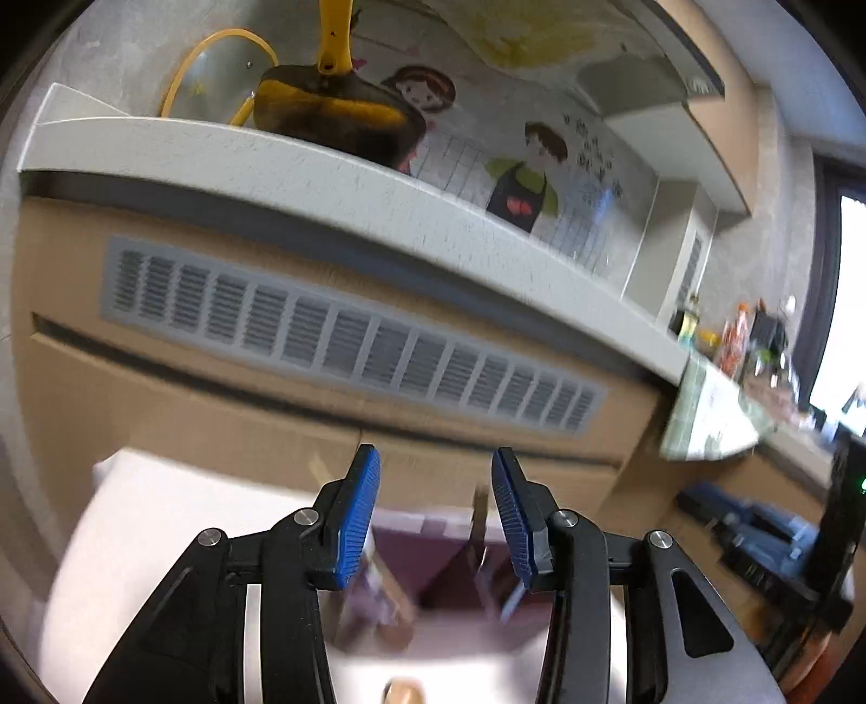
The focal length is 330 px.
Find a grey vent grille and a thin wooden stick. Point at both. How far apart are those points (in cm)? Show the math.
Grey vent grille: at (346, 335), depth ≈ 27.2 cm
Thin wooden stick: at (478, 515), depth ≈ 23.1 cm
Difference in the image plane ≈ 17.4 cm
Depth difference = 27.2 - 23.1 = 4.1 cm
Distance = √(difference in the image plane² + depth difference²) = √(17.4² + 4.1²) = 17.9 cm
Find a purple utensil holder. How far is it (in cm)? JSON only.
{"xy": [433, 564], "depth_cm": 22.0}
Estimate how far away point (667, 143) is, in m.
0.676
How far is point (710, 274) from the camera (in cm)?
85.4
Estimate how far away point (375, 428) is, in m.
0.319
